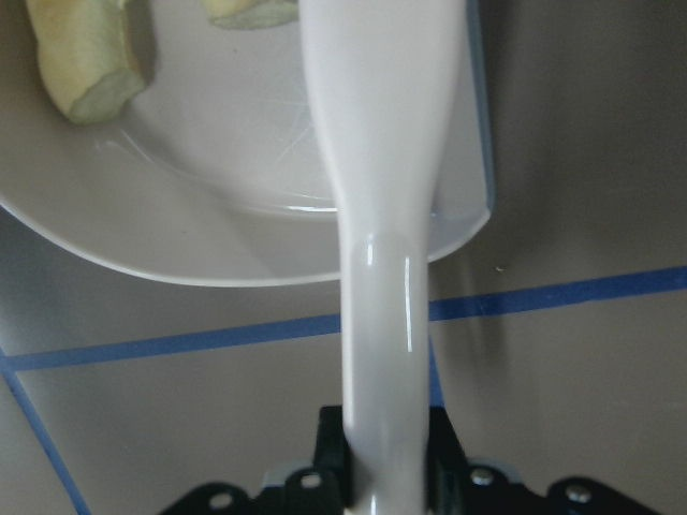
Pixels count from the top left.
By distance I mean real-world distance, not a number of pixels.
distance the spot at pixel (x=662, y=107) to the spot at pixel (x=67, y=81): 22 centimetres.
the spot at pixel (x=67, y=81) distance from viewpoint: 20 centimetres.
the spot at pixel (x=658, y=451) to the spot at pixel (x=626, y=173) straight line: 13 centimetres.
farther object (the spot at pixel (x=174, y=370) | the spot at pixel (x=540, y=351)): The spot at pixel (x=174, y=370).
